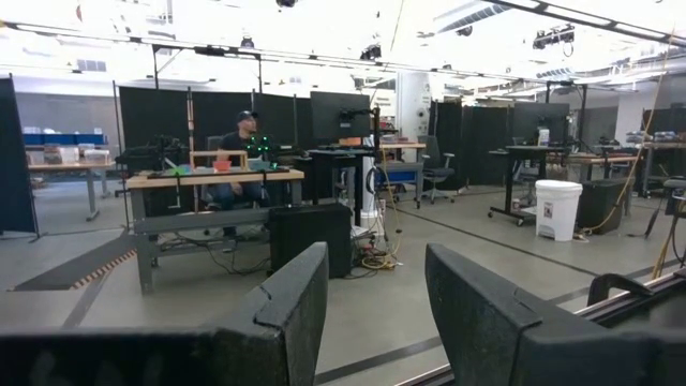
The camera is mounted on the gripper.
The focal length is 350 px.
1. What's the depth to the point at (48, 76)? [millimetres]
3642 millimetres.
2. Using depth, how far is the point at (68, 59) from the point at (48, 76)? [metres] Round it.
0.29 metres.
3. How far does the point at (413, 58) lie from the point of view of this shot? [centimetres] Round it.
495 centimetres.
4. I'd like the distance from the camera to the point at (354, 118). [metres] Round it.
3.10 metres.
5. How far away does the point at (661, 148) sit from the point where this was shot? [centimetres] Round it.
402 centimetres.
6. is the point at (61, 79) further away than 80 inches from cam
Yes.
